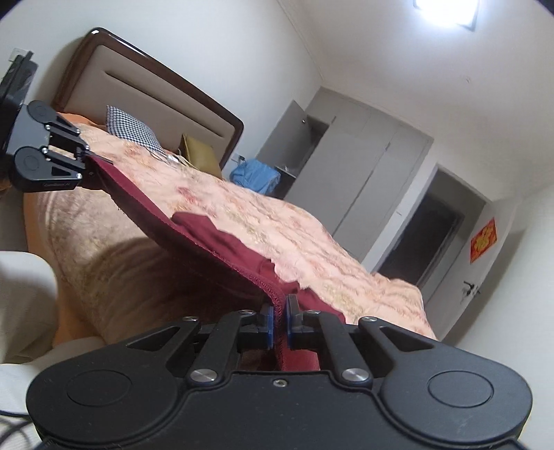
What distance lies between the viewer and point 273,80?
2.668 metres

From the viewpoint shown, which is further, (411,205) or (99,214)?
(411,205)

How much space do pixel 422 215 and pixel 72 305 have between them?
15.903 feet

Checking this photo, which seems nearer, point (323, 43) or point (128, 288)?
point (128, 288)

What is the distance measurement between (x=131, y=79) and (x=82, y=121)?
48.4 centimetres

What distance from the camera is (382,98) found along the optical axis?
9.827ft

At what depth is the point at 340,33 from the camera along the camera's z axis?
2201 millimetres

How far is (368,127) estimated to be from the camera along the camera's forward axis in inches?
122.41

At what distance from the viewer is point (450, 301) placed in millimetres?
2196

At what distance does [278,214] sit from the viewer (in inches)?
70.90

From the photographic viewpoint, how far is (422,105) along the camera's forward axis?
256.6cm

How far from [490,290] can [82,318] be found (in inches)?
122.49

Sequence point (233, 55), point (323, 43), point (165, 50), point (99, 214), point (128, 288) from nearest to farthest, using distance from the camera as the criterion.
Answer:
1. point (128, 288)
2. point (99, 214)
3. point (165, 50)
4. point (233, 55)
5. point (323, 43)

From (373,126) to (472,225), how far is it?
7.566ft

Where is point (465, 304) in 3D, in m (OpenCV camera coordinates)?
(1.716, 0.619, 1.883)

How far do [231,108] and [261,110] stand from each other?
0.491 metres

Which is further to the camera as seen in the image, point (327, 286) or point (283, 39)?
point (283, 39)

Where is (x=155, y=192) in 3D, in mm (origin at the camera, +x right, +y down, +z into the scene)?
(-370, -134, 701)

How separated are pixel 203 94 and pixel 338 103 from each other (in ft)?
7.046

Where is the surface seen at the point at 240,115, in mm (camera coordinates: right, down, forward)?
(-447, -1378, 2664)

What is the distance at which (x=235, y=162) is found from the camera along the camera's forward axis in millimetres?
3078

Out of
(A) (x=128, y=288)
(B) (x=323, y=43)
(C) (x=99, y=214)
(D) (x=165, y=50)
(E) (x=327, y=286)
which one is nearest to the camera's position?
(A) (x=128, y=288)

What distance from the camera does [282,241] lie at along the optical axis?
1.112 m
